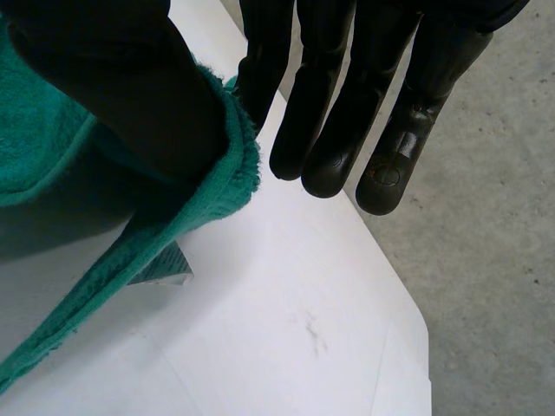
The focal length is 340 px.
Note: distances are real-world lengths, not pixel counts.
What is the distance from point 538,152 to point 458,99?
0.506 ft

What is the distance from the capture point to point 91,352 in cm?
18.6

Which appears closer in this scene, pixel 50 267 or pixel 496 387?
pixel 50 267

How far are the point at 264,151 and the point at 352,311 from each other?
0.249 m

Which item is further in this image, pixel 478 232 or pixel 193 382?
pixel 478 232

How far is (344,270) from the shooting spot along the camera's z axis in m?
0.497

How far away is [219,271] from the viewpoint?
294mm

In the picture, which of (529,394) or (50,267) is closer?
(50,267)

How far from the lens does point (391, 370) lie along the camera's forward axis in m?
0.450

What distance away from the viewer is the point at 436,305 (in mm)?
684

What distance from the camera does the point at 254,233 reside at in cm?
36.3

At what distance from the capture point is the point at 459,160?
1.988 ft

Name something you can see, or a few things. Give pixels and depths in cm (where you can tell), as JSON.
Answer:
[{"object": "small label", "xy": [166, 264]}, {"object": "grey floor", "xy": [486, 261], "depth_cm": 62.8}]

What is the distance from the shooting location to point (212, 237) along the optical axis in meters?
0.308

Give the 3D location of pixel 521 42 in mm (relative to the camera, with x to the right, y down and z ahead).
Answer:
(388, -256, 531)

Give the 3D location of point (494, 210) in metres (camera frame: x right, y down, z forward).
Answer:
(0.391, 0.009, 0.602)

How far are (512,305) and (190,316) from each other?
639 millimetres

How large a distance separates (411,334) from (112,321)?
0.525 metres
